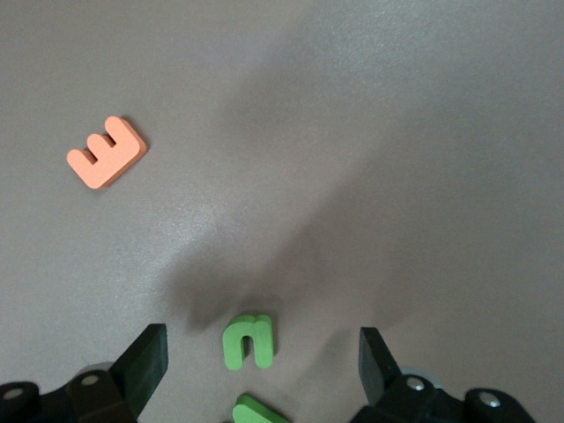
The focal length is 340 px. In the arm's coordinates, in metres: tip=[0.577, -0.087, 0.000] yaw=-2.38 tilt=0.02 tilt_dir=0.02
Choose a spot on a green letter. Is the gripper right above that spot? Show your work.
Green letter: at (257, 328)
Spot straight below the gripper: (263, 344)
Offset right in the image ≈ -0.002 m
Offset up in the image ≈ 0.009 m
Image right, in the arm's axes = (cos(yaw), sin(yaw)) = (cos(-2.38), sin(-2.38)) = (-0.724, -0.690)
Image up, in the arm's axes = (-sin(yaw), cos(yaw)) = (0.690, -0.724)
Move = offset right × image right + offset up × image up = -0.002 × (-0.724, -0.690) + 0.009 × (0.690, -0.724) = (0.008, -0.005) m
New position = tip + move = (0.577, -0.087) + (0.008, -0.005) = (0.585, -0.092) m
Distance to move = √(0.008² + (-0.005)²) = 0.009 m
Lined up (within 0.02 m)? 0.009 < 0.02, so yes
